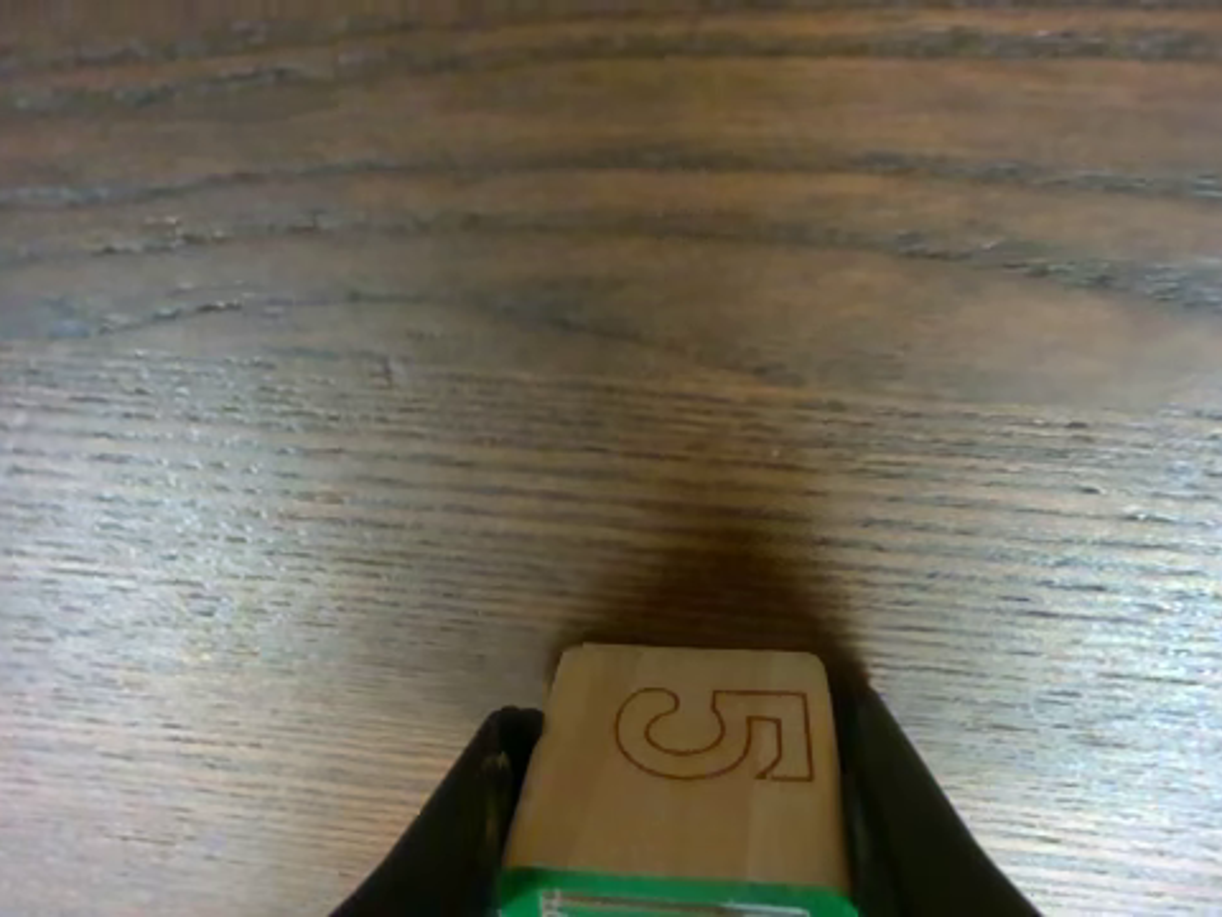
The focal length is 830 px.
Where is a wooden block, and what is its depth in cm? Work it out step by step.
Pixel: (683, 767)
Edges: (535, 750), (839, 776)
Apparent span = √((839 − 535)² + (776 − 750)²) = 305 px
Real span ≈ 2.9 cm
Depth = focal length × real span ÷ apparent span = 830 × 2.9 ÷ 305 = 7.9 cm
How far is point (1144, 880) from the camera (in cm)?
10.2
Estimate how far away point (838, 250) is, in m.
0.07
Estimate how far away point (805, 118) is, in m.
0.07
